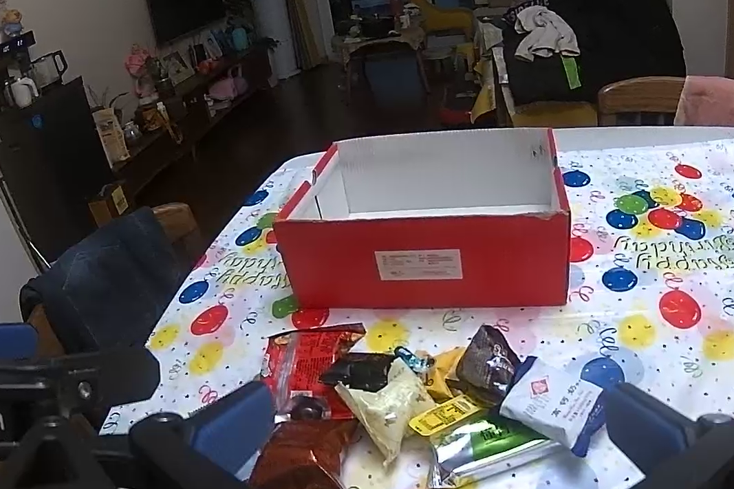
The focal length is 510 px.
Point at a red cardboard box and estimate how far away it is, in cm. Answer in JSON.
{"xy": [437, 219], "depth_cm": 45.3}
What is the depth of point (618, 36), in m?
1.987
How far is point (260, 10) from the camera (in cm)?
429.2
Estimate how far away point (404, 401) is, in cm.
37.6
